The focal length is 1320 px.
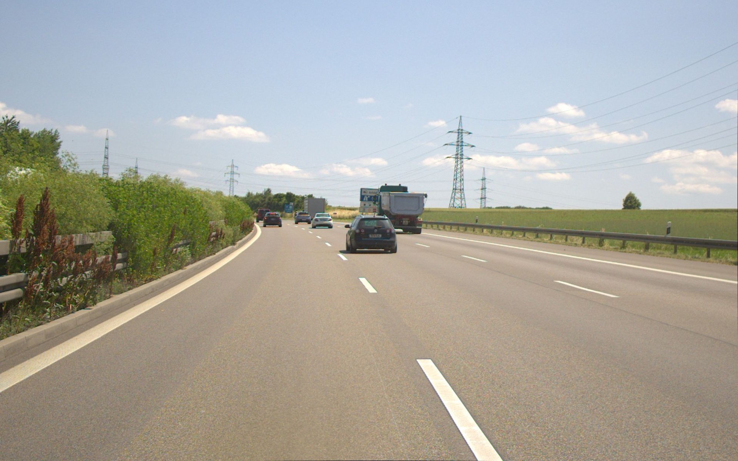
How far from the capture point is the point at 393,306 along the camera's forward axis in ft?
69.7

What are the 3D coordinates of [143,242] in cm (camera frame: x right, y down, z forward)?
(-434, 32, 2562)

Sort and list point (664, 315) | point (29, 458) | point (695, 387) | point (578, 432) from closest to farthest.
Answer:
point (29, 458) < point (578, 432) < point (695, 387) < point (664, 315)

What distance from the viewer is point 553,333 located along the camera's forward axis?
16.6 m

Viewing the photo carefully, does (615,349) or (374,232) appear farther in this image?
(374,232)

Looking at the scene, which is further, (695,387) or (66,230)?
(66,230)

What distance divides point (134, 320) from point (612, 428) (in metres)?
10.4

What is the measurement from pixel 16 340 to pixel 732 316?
1050cm

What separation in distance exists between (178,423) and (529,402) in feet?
9.36

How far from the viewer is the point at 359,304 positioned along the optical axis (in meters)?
21.7

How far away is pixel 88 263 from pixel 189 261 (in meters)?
13.9

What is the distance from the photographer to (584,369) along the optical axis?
1283 cm

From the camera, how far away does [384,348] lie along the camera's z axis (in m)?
14.8

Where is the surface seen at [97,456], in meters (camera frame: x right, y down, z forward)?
(-1.68, 1.43, 8.23)

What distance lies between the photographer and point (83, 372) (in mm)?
12478

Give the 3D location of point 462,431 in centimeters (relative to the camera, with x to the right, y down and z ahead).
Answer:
(67, 142, 919)

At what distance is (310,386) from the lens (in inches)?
452

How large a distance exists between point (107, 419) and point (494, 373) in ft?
13.7

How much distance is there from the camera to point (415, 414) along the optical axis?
998 cm

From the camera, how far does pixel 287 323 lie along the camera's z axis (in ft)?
58.6

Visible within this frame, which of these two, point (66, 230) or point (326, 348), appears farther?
point (66, 230)

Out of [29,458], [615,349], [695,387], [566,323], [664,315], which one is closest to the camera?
[29,458]

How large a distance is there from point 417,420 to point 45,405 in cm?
298
